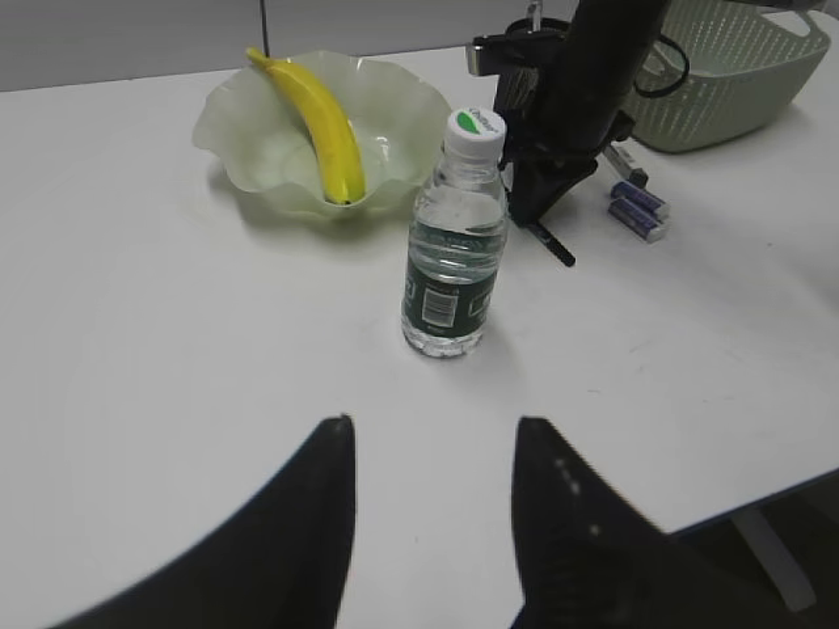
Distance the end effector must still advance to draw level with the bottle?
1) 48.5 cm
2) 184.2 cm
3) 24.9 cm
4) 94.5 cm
3)
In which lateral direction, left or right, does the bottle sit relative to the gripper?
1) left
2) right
2)
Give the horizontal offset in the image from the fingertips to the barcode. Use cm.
Right 0.7 cm.
